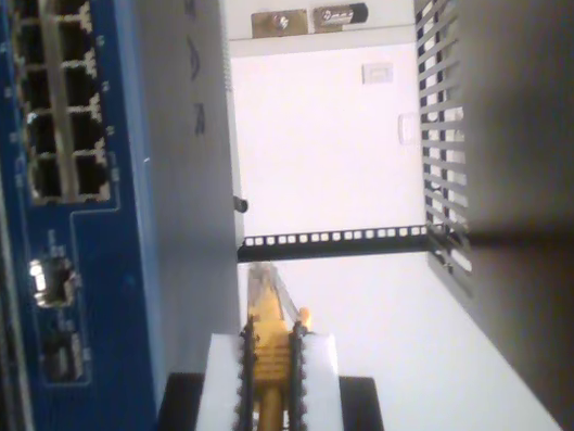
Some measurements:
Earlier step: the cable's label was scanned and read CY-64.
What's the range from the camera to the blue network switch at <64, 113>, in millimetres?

213 millimetres

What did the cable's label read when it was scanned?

CY-64

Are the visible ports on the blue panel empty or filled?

Empty

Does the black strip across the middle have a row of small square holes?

Yes, it does

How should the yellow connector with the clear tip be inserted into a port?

Line it up, then push gently straight in

